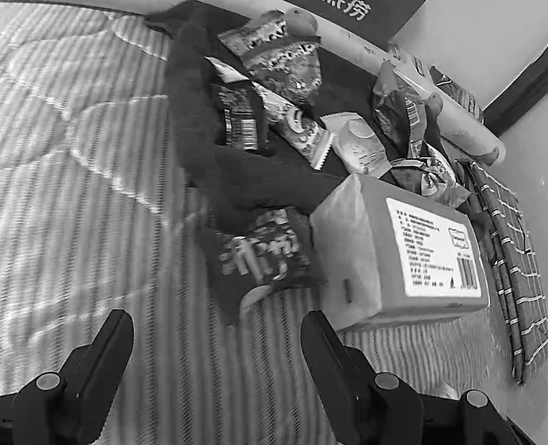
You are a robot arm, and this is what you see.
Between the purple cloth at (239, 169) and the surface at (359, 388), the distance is 5.3 in.
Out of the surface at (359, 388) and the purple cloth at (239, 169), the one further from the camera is the purple cloth at (239, 169).
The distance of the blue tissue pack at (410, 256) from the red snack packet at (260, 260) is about 3.6 in.
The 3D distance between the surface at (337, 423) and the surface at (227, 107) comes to 7.6 in.
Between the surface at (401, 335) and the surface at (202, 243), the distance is 6.9 in.
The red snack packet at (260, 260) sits 7.1 in from the camera.
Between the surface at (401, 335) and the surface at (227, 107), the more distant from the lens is the surface at (401, 335).
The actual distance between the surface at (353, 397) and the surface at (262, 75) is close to 9.8 in.
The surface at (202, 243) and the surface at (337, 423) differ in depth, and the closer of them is the surface at (337, 423).
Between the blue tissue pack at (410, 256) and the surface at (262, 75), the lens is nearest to the blue tissue pack at (410, 256).
